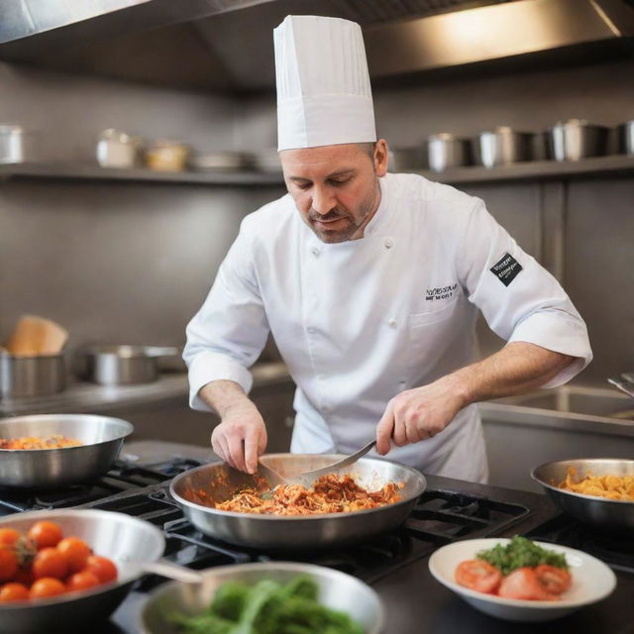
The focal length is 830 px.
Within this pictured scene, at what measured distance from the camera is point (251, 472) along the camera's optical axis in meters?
1.71

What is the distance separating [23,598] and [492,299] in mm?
1336

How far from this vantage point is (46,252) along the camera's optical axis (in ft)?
12.2

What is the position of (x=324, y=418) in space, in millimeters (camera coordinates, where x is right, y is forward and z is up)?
(21, 2303, -283)

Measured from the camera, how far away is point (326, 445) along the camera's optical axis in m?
2.32

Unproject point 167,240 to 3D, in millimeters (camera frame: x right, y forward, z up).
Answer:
(-768, 4254, 396)

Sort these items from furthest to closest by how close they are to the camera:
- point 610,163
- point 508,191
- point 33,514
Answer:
point 508,191 > point 610,163 > point 33,514

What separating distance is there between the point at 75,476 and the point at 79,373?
2188mm

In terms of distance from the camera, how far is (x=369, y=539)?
134cm

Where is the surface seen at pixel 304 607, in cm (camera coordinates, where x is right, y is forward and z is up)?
(-1, 96, -34)

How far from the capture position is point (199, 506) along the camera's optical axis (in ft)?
4.42

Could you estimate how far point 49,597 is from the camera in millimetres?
1038

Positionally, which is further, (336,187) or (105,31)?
(105,31)

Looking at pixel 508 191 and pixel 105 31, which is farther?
pixel 508 191

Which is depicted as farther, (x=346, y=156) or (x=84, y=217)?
(x=84, y=217)

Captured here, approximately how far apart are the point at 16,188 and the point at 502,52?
7.06 feet

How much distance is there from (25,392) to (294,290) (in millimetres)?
1572

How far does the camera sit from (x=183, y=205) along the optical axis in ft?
14.2

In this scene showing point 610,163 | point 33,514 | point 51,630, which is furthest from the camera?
point 610,163

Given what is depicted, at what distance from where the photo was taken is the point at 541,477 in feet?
5.15

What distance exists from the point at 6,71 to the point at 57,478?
8.00ft

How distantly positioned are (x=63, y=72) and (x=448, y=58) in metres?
1.73

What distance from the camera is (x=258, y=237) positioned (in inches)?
89.0
